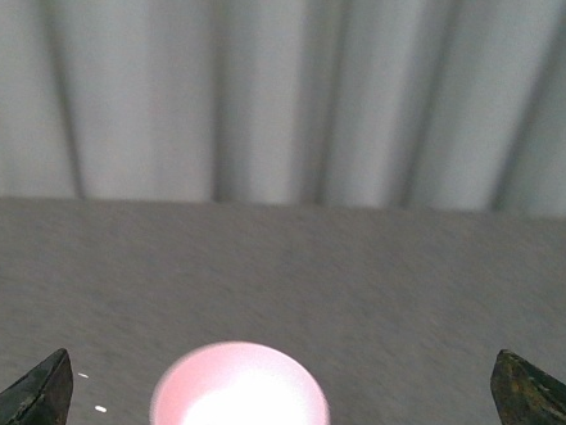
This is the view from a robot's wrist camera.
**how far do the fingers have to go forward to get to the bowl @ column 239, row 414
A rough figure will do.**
Along the gripper's pointing direction, the bowl @ column 239, row 414 lies ahead of the fingertips by 21 cm.

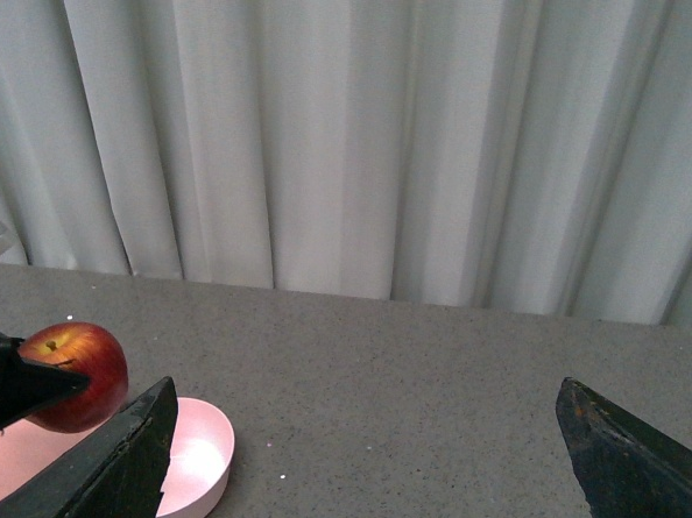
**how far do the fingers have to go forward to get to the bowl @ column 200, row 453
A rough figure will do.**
Along the gripper's pointing direction, the bowl @ column 200, row 453 lies ahead of the fingertips by 22 cm.

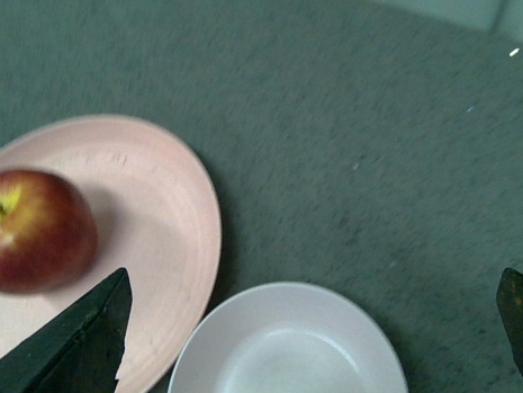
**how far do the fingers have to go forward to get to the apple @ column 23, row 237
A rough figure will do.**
Along the gripper's pointing direction, the apple @ column 23, row 237 lies ahead of the fingertips by 14 cm.

